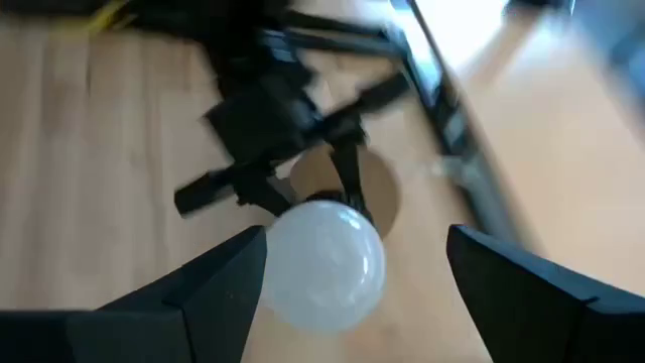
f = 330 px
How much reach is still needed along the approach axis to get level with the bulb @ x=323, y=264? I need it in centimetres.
That'd be 3.5 cm.
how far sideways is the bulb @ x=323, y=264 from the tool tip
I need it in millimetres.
13 mm left, roughly.
